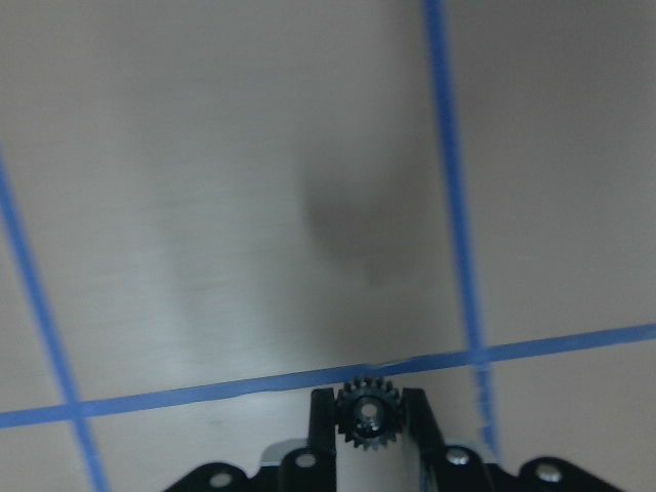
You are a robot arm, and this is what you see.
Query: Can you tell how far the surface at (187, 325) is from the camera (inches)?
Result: 10.7in
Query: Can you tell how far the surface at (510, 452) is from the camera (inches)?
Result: 11.4in
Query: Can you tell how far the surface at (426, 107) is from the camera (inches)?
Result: 9.7in
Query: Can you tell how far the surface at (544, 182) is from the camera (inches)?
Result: 10.0in
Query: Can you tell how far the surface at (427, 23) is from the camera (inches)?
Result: 9.3in
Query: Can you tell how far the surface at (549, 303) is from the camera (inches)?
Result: 10.6in
